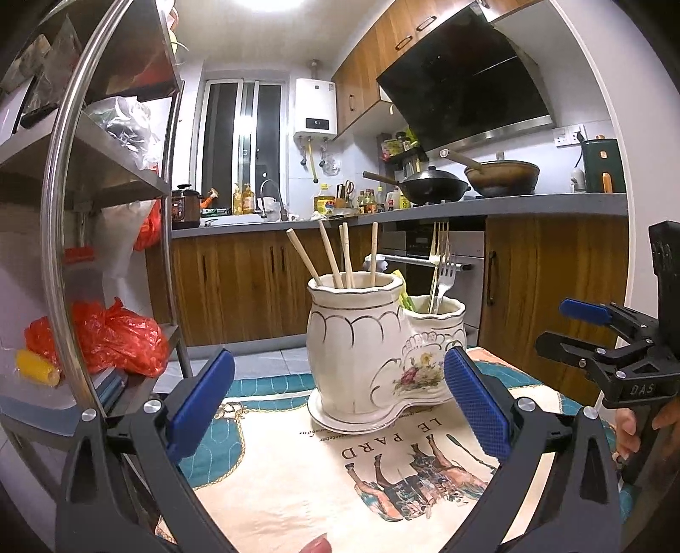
How far is the cloth at (298, 468) to the white ceramic double utensil holder at (362, 353)?
A: 242 mm B: 120 mm
B: 120 mm
What's the camera depth reading for the spot at pixel (491, 233)?
A: 613 mm B: 944 mm
A: 613 mm
Estimate how far from the lens the white ceramic double utensil holder at (362, 353) is.
A: 327 mm B: 200 mm C: 122 mm
B: 200 mm
Give me the depth of the cloth at (298, 468).
A: 183 mm B: 91 mm
A: 183 mm
How far apart, point to point, are the spot at pixel (415, 163) and the spot at pixel (491, 233)?
A: 1190 mm B: 596 mm
A: 1190 mm
